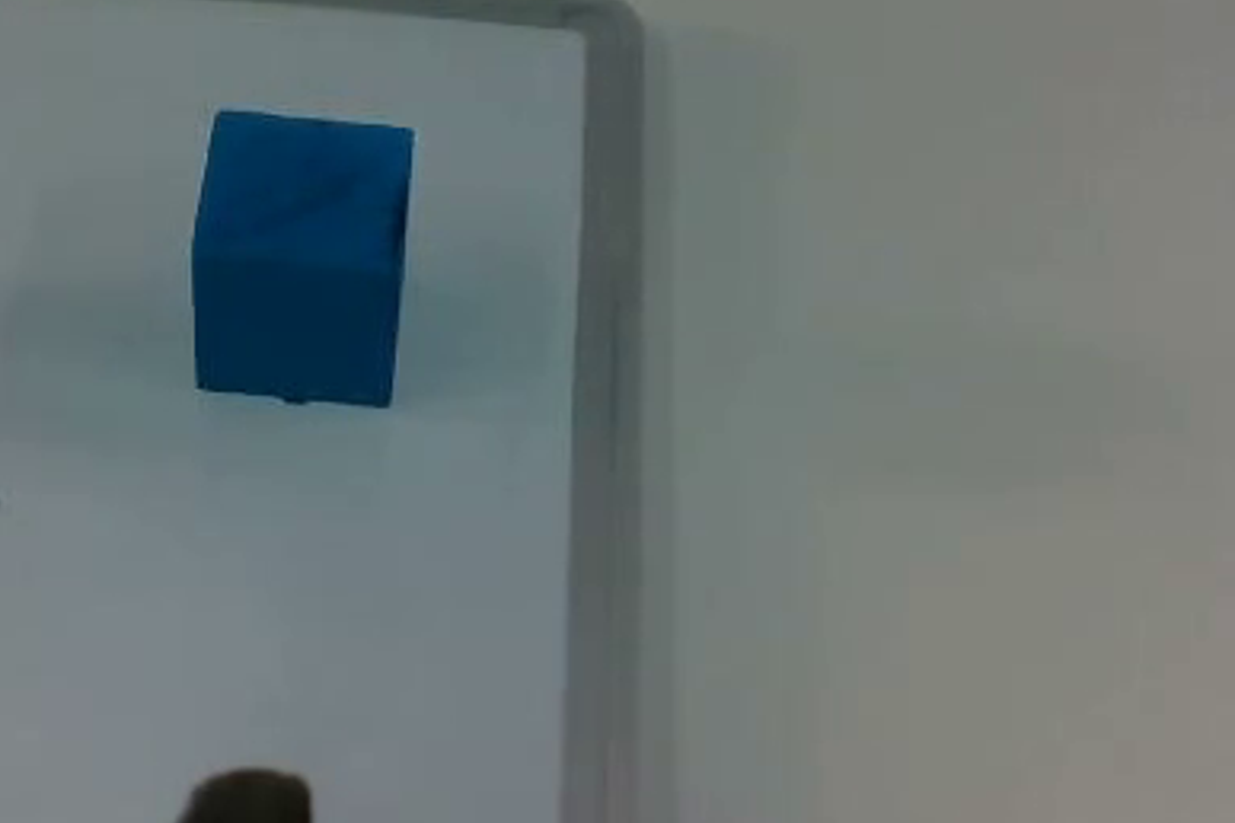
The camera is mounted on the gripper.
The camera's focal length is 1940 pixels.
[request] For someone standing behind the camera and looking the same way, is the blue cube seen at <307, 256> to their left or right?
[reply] left
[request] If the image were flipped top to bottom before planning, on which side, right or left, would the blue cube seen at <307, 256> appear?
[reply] left
